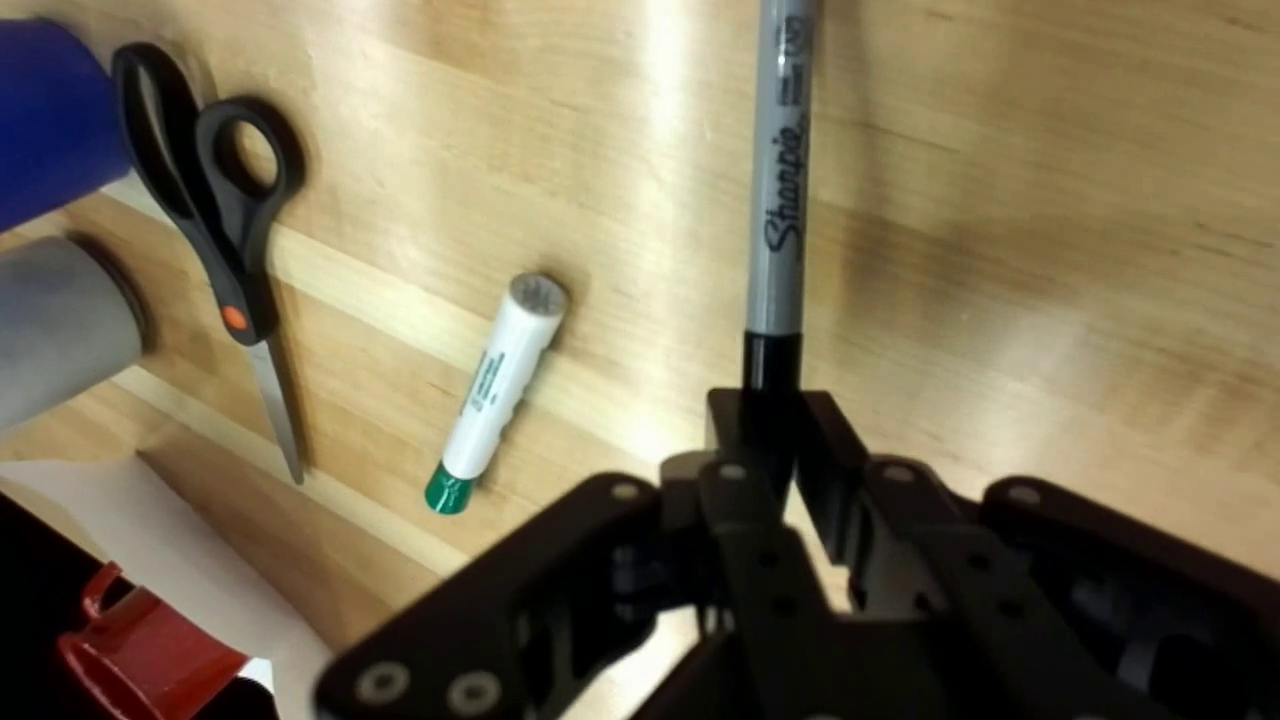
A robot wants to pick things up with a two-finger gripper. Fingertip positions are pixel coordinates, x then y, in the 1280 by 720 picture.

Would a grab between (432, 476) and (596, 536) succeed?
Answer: No

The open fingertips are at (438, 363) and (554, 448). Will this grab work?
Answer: Yes

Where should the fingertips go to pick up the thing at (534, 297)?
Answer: [[455, 369], [541, 435]]

